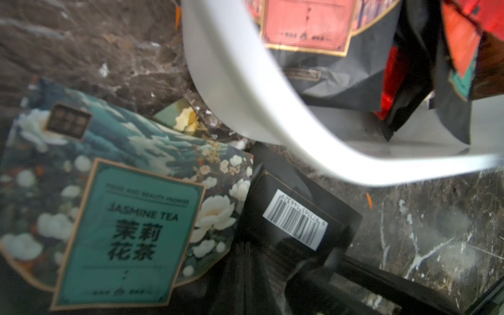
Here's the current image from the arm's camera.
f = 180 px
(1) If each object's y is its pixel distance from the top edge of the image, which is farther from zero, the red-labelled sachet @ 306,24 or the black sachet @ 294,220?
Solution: The black sachet.
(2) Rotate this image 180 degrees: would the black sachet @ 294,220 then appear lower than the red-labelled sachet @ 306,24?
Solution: No.
